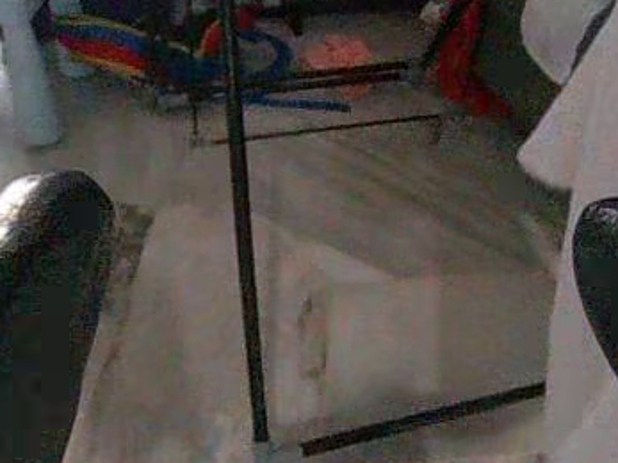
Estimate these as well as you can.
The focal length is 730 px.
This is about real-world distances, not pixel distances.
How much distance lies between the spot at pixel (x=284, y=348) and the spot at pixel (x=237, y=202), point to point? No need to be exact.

About 33 cm apart.

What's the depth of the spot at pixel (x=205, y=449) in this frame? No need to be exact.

91 cm from the camera.

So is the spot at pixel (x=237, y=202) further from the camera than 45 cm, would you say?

yes

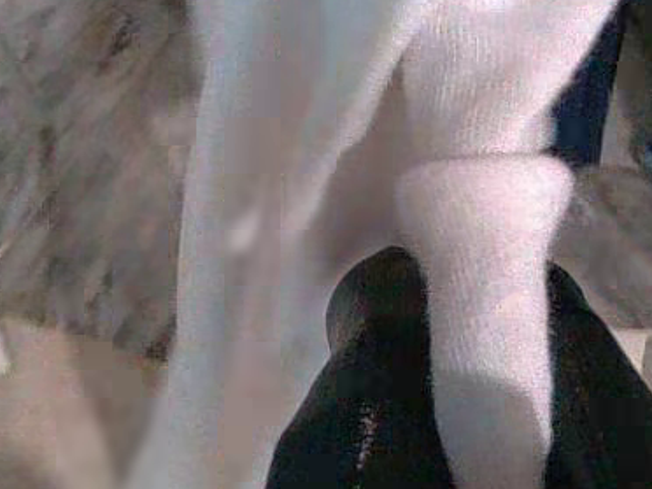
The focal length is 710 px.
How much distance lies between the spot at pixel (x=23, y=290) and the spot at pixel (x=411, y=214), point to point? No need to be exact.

About 98 cm apart.

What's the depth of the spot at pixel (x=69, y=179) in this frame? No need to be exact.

107 cm from the camera.

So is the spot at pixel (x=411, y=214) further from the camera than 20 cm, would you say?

no

